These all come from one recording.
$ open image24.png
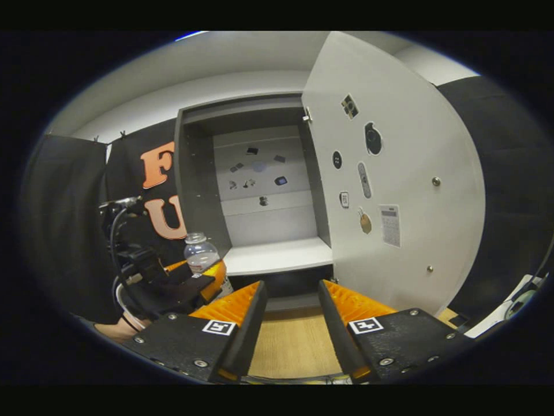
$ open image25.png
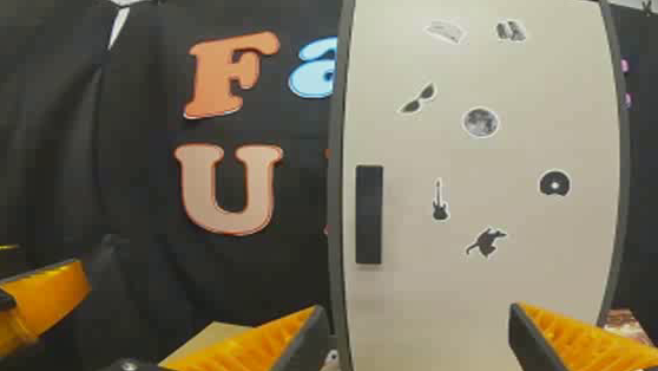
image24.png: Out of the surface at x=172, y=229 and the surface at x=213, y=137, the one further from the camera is the surface at x=172, y=229.
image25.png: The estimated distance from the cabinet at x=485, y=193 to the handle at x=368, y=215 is 151 mm.
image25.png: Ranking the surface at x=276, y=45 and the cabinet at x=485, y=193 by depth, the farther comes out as the surface at x=276, y=45.
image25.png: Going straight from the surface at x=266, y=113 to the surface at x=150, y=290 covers 698 mm.
